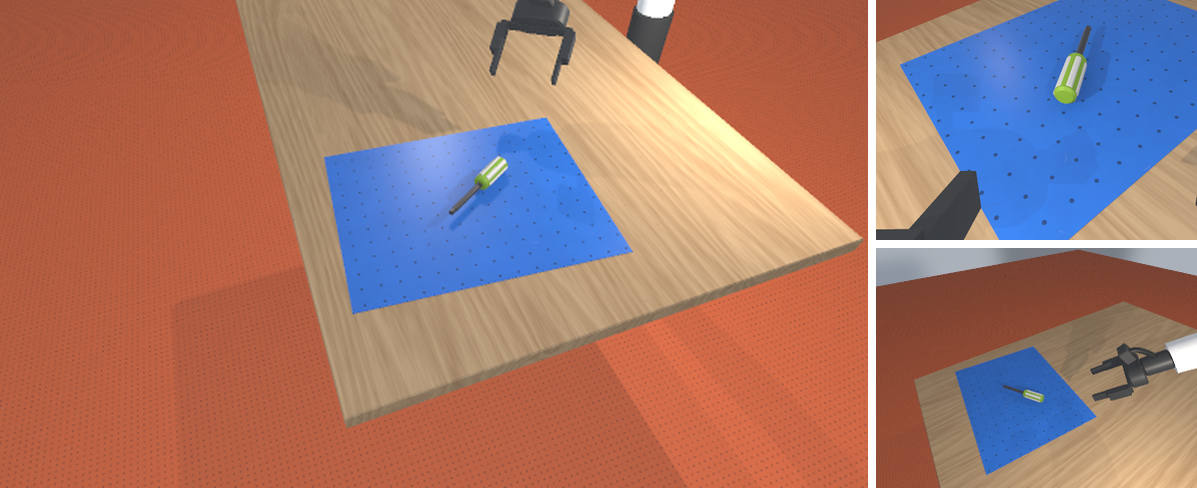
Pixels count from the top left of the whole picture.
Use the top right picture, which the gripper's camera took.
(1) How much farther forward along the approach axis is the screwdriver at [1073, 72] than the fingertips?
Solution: ~0.172 m
